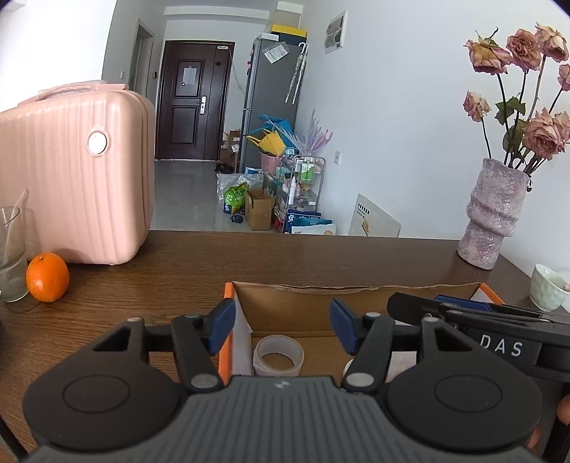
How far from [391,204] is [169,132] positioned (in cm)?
398.4

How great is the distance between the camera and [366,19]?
4.028 feet

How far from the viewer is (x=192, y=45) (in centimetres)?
331.0

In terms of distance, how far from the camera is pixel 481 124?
65.6 cm

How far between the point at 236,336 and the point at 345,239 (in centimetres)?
36.7

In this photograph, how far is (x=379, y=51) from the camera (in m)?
1.179

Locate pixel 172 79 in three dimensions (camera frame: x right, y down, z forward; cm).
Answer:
(-181.1, -259.7, 351.5)

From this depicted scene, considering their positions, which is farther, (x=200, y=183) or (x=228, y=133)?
(x=228, y=133)

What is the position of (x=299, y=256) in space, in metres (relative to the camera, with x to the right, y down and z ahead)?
(0.026, 0.029, 0.429)

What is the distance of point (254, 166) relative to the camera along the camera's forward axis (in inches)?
111.51

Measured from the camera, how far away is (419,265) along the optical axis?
457mm

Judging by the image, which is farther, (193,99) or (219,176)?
(193,99)

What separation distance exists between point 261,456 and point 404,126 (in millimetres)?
1315

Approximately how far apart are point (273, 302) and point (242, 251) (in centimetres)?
18.3

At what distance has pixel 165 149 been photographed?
403.0cm

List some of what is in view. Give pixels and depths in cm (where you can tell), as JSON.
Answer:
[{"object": "pink ribbed hard-shell case", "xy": [75, 178], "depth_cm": 23.9}, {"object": "open orange-edged cardboard box", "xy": [306, 296], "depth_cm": 24.6}, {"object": "tabletop", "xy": [321, 256], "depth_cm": 43.5}, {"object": "clear glass", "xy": [13, 256]}, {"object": "pale cup", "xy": [547, 292]}]

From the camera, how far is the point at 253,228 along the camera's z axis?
2.208 metres

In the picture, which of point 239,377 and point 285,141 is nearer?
point 239,377
